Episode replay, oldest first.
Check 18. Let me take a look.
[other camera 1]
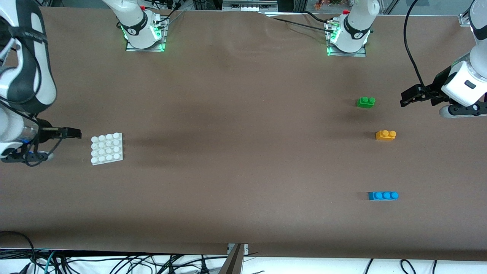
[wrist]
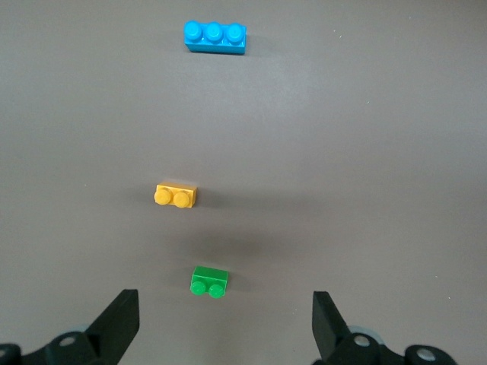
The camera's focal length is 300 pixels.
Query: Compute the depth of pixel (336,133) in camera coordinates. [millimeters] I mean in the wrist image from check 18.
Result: 518
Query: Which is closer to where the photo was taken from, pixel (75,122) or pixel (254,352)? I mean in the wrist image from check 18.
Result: pixel (75,122)
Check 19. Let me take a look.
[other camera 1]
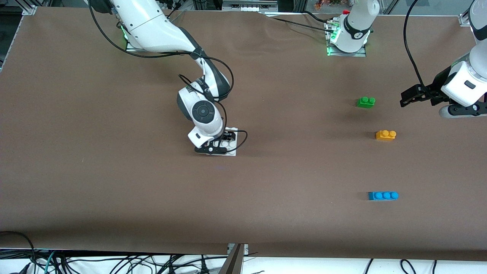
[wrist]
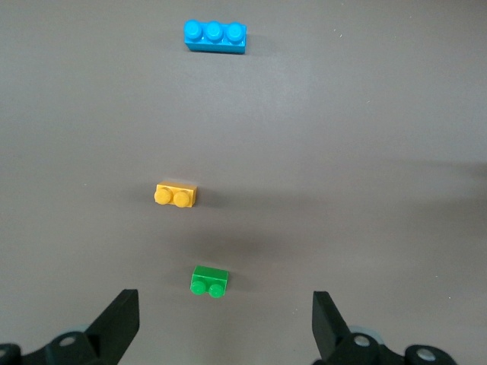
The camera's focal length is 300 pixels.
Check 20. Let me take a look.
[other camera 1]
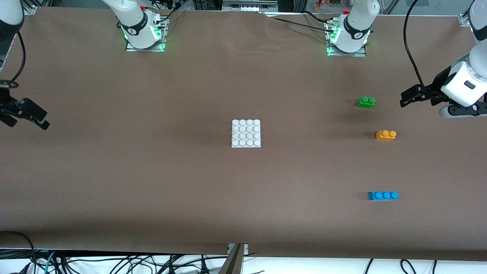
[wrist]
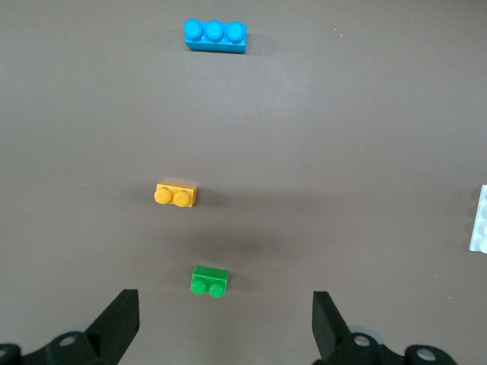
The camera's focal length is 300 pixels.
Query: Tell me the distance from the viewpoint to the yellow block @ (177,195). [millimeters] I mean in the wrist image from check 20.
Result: 482
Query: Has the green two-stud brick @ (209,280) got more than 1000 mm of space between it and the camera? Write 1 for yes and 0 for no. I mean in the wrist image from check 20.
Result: 0
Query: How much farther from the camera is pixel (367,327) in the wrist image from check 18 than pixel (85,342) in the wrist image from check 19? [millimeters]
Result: 481
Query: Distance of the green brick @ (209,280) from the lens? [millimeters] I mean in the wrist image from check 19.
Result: 525
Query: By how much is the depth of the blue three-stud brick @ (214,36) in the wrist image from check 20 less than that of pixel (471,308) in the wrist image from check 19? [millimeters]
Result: 141
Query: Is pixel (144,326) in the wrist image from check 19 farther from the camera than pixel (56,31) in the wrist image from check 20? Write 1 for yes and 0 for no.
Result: 1
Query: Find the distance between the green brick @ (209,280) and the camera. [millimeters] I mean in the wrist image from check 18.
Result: 525
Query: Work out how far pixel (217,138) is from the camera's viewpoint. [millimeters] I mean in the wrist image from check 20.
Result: 517
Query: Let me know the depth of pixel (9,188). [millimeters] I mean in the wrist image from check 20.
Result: 529
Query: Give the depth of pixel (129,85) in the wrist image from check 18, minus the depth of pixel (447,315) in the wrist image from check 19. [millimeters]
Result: -79
